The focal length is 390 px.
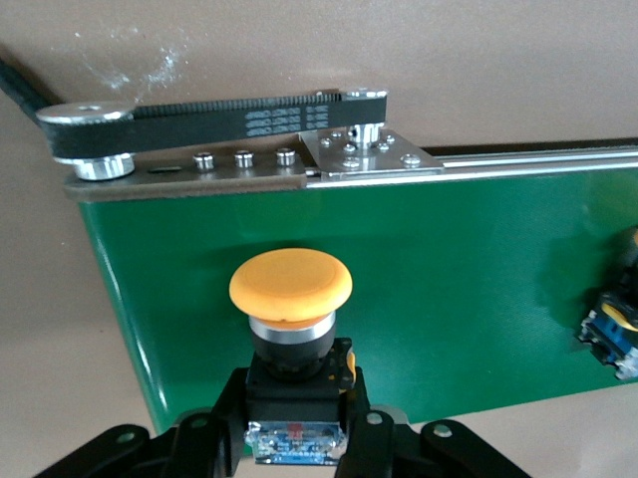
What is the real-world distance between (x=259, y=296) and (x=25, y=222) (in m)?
0.152

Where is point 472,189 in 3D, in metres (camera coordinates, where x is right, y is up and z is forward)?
(0.059, 0.021, 0.153)

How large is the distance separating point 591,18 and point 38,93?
0.884ft

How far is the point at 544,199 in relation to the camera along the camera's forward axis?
6.38 inches

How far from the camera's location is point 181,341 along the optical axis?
16.1 cm

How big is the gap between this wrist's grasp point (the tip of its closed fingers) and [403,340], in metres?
0.055

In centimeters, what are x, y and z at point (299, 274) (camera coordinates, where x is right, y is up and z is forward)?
(-0.7, -1.0, 12.9)

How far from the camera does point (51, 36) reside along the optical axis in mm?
158

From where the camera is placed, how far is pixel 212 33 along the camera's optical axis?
16.9 centimetres

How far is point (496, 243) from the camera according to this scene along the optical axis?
6.63 inches

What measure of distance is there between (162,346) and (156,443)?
5.4 centimetres

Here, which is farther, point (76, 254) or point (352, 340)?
point (76, 254)

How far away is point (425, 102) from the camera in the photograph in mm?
203

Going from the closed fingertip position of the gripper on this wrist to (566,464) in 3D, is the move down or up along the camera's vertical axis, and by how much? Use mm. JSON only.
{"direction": "down", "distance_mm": 194}

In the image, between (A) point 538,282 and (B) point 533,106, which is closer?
(A) point 538,282

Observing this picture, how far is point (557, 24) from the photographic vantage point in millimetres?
197

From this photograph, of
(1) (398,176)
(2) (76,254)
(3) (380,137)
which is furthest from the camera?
(2) (76,254)

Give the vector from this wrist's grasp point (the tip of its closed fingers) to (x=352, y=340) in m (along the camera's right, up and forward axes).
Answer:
(0.024, 0.018, 0.014)

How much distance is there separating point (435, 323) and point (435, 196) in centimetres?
6.6

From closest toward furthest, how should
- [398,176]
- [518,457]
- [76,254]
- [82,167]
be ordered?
1. [82,167]
2. [398,176]
3. [76,254]
4. [518,457]

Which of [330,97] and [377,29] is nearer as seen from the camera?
[330,97]

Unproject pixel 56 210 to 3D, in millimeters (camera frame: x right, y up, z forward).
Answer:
(-134, 16, 192)

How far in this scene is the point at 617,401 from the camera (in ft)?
1.303

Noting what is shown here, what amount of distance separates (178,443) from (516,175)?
151 millimetres

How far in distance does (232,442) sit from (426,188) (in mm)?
113

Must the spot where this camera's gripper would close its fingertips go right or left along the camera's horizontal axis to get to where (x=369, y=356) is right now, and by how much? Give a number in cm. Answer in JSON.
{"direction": "right", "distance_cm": 3.3}

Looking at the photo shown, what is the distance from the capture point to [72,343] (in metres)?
0.231
